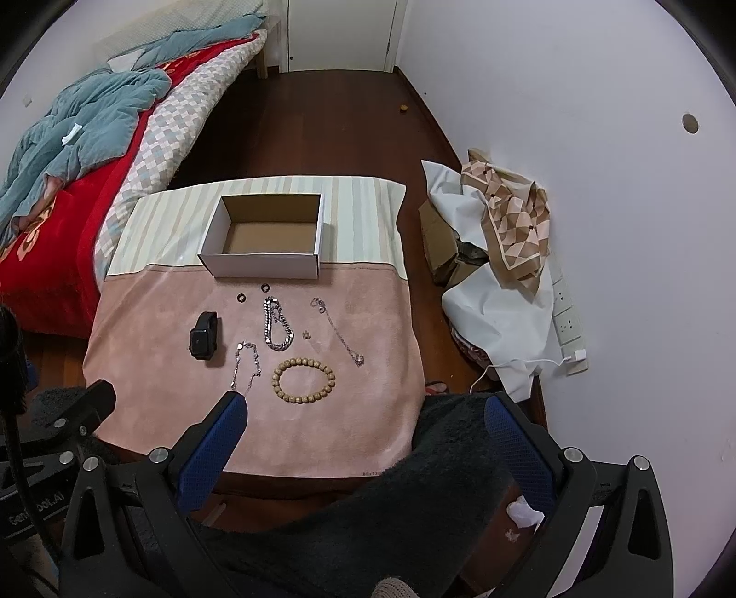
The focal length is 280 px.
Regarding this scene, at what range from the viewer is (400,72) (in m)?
1.682

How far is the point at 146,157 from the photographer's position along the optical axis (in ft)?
1.635

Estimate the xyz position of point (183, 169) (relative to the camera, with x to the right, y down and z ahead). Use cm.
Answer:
(-93.8, -73.5, 109.9)

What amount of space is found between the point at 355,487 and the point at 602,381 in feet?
2.201

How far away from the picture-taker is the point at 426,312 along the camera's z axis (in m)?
0.940

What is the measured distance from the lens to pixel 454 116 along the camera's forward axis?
1.124 metres

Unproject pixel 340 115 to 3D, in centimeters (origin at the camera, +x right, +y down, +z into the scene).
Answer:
(-15.0, -115.6, 137.3)

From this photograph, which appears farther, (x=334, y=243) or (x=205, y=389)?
(x=334, y=243)

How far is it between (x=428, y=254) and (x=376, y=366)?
62.3 centimetres

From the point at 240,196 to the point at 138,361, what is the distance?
1.059ft

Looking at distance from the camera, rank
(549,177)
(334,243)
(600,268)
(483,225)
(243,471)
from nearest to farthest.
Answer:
1. (243,471)
2. (334,243)
3. (600,268)
4. (549,177)
5. (483,225)

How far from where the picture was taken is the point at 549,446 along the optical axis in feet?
0.217

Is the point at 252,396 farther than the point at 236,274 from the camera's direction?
No

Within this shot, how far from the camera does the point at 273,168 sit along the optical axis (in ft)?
3.743

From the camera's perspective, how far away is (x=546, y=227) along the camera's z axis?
0.679 m

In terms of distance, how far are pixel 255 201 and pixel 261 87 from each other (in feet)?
6.320

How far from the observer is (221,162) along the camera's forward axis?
1.134m

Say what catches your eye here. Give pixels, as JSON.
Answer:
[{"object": "round wooden bead bracelet", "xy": [303, 376]}]
